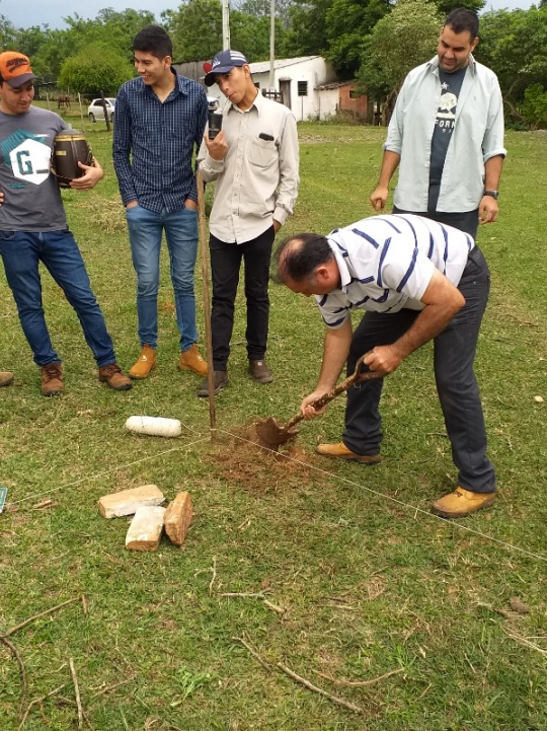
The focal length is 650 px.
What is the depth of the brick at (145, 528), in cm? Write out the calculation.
Edge pixels: (145, 505), (145, 551)
Real span ~ 21.5 cm
Span in the image = 551 - 505 = 46 px
Depth = focal length * real span / span in the image = 650 * 21.5 / 46 = 303.8 cm
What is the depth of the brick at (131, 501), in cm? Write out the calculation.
Edge pixels: (98, 510), (162, 492)
Real span ~ 34.0 cm
Span in the image = sqrt((162 - 98)**2 + (510 - 492)**2) = 66 px
Depth = focal length * real span / span in the image = 650 * 34.0 / 66 = 334.8 cm
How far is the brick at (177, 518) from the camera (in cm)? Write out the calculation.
Edge pixels: (186, 491), (173, 544)
Real span ~ 26.0 cm
Span in the image = sqrt((186 - 173)**2 + (544 - 491)**2) = 55 px
Depth = focal length * real span / span in the image = 650 * 26.0 / 55 = 307.3 cm
